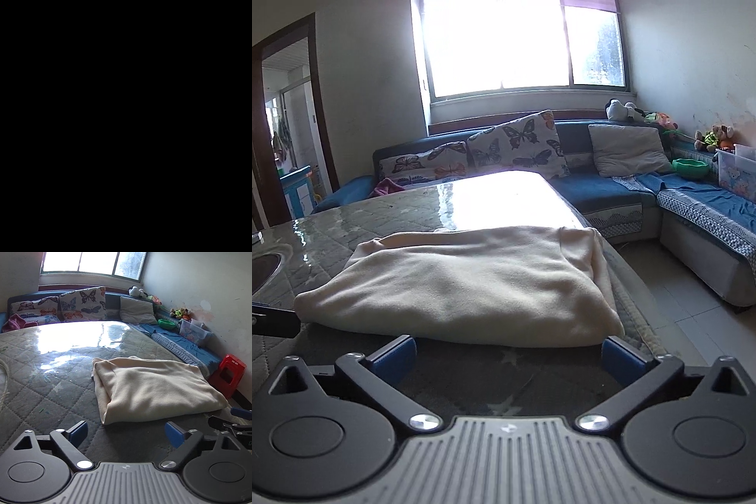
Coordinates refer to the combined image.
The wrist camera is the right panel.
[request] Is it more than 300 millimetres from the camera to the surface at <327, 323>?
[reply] no
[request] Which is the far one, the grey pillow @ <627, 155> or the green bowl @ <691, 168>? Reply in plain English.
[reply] Of the grey pillow @ <627, 155> and the green bowl @ <691, 168>, the one sitting further away is the grey pillow.
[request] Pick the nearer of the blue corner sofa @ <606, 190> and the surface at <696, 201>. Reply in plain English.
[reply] Out of the blue corner sofa @ <606, 190> and the surface at <696, 201>, closest to the camera is the surface at <696, 201>.
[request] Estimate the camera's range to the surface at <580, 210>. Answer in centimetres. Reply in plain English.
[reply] Along the camera's viewing axis, the surface at <580, 210> is 144.5 centimetres out.
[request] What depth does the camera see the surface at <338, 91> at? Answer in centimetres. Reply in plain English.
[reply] The depth of the surface at <338, 91> is 165.4 centimetres.
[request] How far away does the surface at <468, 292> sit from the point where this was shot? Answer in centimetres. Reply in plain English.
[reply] The range from the camera to the surface at <468, 292> is 22.2 centimetres.
